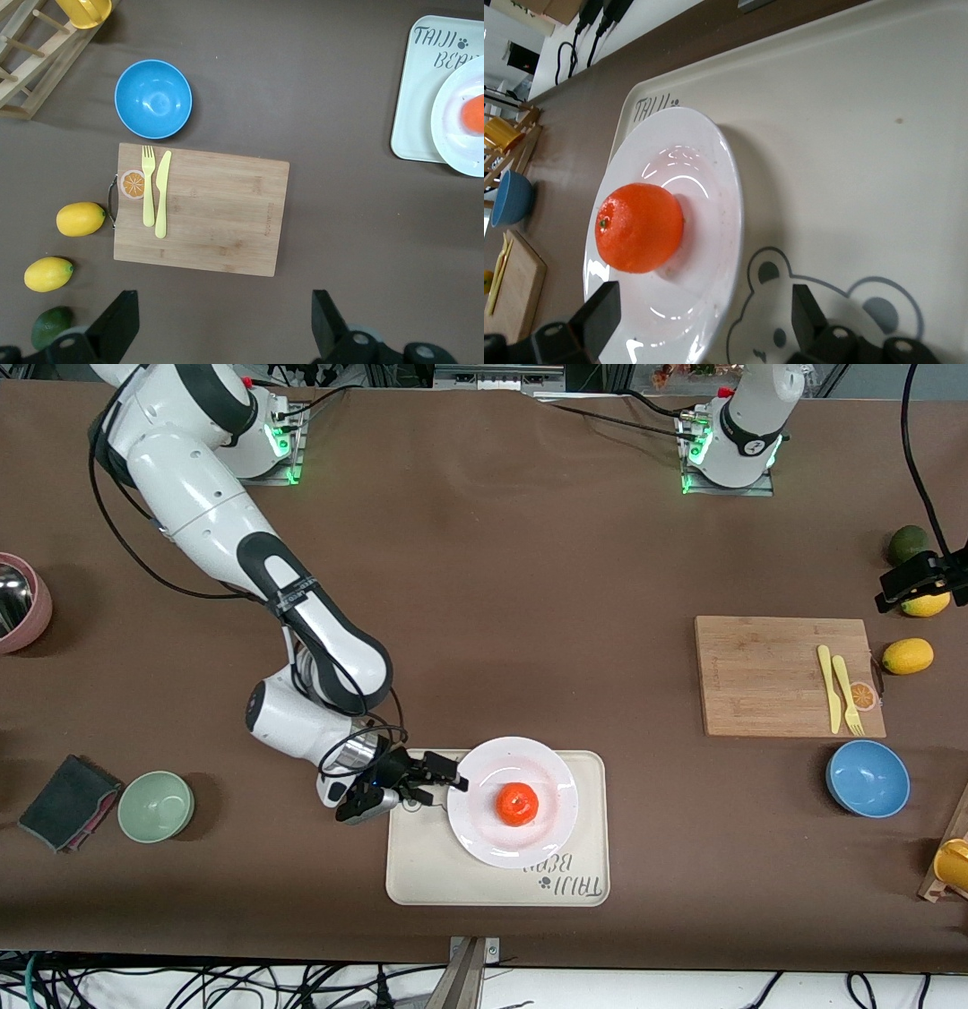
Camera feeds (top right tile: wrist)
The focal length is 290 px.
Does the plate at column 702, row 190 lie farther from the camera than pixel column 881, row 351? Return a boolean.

true

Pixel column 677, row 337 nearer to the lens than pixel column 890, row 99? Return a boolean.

false

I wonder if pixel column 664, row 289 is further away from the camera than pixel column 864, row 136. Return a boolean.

true

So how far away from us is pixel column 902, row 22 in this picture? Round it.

about 17 centimetres

